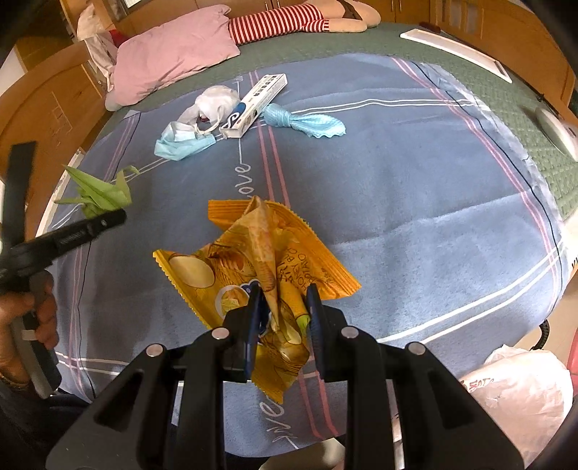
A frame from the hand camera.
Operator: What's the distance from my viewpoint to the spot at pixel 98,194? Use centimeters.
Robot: 18.4 centimeters.
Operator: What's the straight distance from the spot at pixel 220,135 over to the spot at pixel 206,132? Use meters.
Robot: 0.022 meters.
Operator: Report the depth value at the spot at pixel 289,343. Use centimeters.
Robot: 10.3 centimeters.
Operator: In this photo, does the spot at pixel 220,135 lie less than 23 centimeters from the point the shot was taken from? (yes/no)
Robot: No.
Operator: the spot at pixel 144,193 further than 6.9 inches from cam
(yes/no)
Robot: Yes.
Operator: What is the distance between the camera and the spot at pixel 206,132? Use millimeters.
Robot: 297 millimeters.
